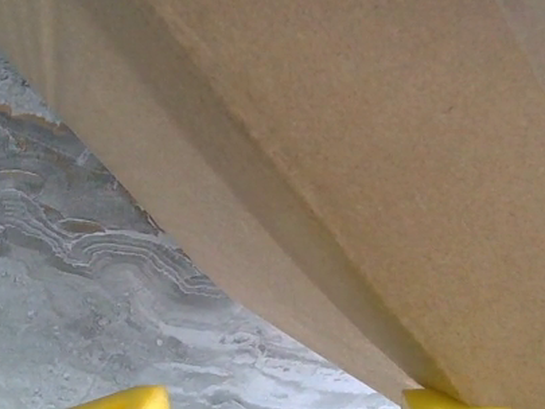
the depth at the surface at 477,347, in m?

Roughly 0.080 meters.

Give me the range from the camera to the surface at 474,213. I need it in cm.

Roughly 8.0 centimeters.

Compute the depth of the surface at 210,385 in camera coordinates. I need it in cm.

Roughly 22.9 centimeters.

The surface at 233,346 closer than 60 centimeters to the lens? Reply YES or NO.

YES.

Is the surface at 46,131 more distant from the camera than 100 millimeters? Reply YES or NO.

YES.

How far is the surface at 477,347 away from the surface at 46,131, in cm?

Roughly 17.9 centimeters.

